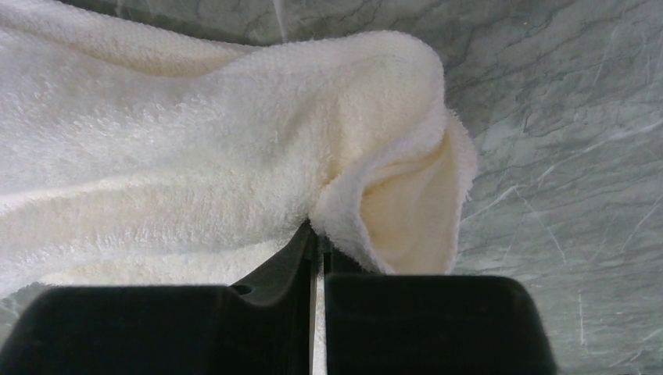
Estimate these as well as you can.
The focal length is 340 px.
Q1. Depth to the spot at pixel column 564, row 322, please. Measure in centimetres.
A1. 21.8 centimetres

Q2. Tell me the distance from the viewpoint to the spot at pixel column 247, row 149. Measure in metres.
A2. 0.118 metres

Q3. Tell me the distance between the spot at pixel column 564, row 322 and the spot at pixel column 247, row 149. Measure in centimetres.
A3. 22.8 centimetres

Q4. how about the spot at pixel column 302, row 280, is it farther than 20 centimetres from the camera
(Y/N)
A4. N

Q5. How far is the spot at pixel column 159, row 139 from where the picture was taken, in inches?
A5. 4.3 inches

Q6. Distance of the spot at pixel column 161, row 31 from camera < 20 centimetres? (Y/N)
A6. Y

